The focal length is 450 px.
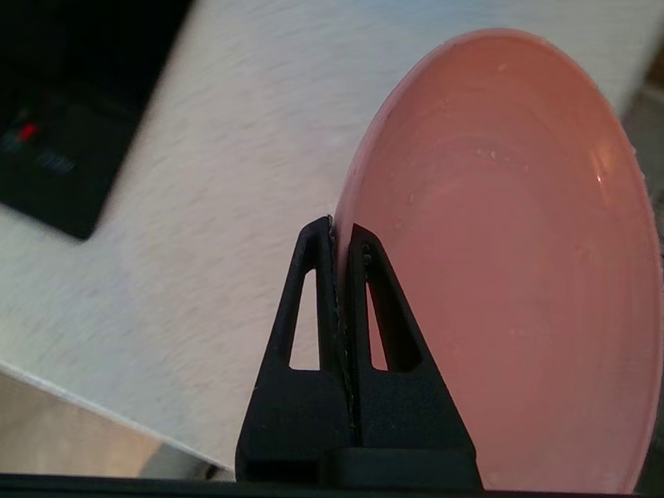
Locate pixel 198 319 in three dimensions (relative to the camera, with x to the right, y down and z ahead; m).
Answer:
(-0.088, 0.046, 0.288)

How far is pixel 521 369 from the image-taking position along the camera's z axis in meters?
0.212

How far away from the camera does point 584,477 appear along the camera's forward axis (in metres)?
0.201

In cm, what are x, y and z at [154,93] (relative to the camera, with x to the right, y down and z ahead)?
(-11.6, -10.2, 28.7)

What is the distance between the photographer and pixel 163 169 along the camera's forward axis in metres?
0.288

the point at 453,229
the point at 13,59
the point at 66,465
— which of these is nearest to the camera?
the point at 453,229

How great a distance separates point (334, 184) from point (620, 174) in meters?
0.155

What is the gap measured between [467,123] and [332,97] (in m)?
0.134

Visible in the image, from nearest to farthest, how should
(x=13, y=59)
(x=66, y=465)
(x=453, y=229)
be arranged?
(x=453, y=229) < (x=13, y=59) < (x=66, y=465)

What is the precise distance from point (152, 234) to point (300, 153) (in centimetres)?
11.0

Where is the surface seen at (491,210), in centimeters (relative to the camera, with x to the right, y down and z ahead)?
(6.8, -1.7, 20.3)

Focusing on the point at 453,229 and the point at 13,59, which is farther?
the point at 13,59

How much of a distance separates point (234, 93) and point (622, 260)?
0.238 metres

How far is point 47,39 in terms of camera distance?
27.2 centimetres

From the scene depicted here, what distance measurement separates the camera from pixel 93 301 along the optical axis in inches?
10.86

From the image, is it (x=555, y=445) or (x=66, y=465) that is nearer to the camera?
(x=555, y=445)

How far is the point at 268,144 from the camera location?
0.296 m

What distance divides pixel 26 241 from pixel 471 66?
27.1 centimetres

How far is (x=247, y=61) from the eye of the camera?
0.962 ft

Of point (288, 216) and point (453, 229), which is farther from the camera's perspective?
point (288, 216)

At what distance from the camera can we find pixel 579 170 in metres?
0.220

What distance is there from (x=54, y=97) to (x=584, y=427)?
0.346 meters

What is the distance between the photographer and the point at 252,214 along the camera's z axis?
0.966 ft
